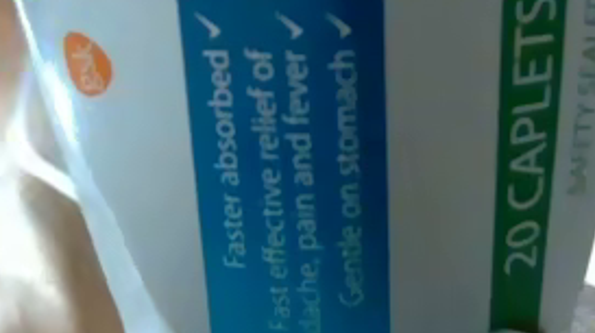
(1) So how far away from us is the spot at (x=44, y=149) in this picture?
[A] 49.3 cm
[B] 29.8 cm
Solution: [A] 49.3 cm
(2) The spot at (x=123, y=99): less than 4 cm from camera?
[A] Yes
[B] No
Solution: [B] No
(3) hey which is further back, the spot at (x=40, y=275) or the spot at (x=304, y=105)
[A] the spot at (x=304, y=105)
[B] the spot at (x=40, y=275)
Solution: [B] the spot at (x=40, y=275)
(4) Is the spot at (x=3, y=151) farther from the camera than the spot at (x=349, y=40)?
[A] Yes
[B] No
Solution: [A] Yes
